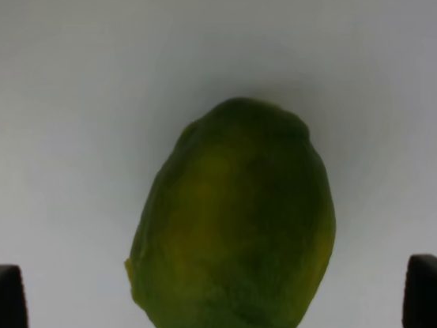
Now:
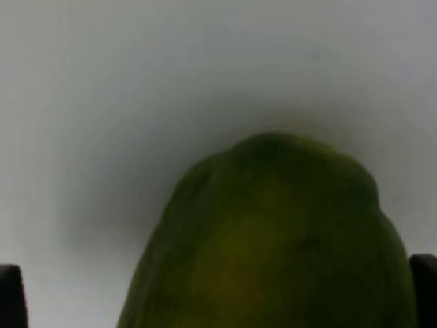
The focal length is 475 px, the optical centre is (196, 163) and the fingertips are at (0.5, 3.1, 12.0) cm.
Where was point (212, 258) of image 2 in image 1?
[193, 173]
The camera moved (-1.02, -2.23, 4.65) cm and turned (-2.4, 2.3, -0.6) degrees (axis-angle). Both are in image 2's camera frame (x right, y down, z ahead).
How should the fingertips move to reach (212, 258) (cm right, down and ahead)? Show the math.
In image 1: (193, 173)
Lens distortion: small
Without the rotation = (193, 173) rotated by (2.4, -2.3, 0.6) degrees = (174, 153)
Shift in y = 153 − 258 = -105 px
Pixels from centre = 153 − 163 = -10 px
Depth = (focal length × move down − pixels from centre × move ahead) / shift = (475 × (-2.23) − (-10) × 4.65) / (-105) = (-1059.25 − (-46.5)) / (-105) = -1012.75 / (-105) = 9.6 cm
Right of the camera = (x − centre x) × depth / focal length = (212 − 196) × 9.6 / 475 = 0.3 cm
Down from the camera = (y − centre y) × depth / focal length = (258 − 163) × 9.6 / 475 = 1.9 cm
Offset = (right, down, depth) − fingertips = (0.3, 1.9, 9.6) − (0.5, 3.1, 12.0) = (-0.2, -1.2, -2.4) cm
Between the fingers? no
